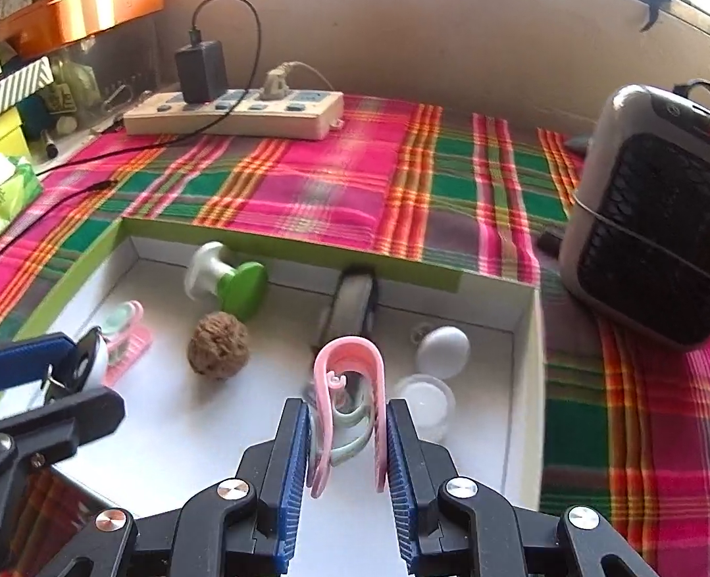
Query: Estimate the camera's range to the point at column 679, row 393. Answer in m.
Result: 0.172 m
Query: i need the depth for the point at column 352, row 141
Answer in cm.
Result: 36.0 cm
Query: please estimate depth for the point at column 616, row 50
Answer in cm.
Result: 35.3 cm
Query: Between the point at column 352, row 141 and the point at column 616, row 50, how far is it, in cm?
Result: 35.6 cm
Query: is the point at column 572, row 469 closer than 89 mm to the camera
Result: no
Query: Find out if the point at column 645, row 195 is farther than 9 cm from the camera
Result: yes
